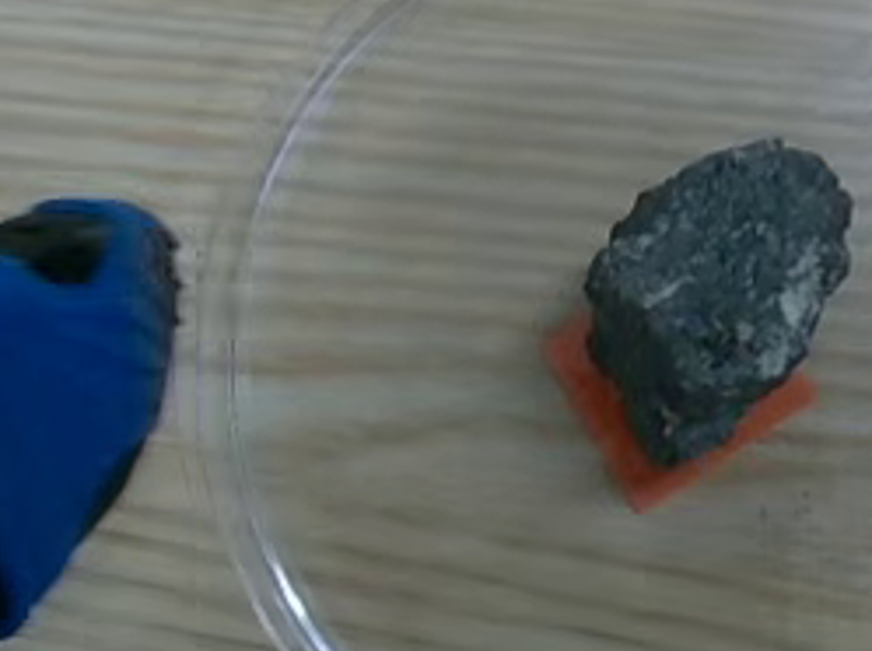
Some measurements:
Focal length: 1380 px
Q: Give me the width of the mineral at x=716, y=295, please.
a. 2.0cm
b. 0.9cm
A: a
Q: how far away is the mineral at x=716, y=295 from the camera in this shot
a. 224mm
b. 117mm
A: b
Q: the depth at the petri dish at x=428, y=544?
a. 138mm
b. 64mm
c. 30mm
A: a
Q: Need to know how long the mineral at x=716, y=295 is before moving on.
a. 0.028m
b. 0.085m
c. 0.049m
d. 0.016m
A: a
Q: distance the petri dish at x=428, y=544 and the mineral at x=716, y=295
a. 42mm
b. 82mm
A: a
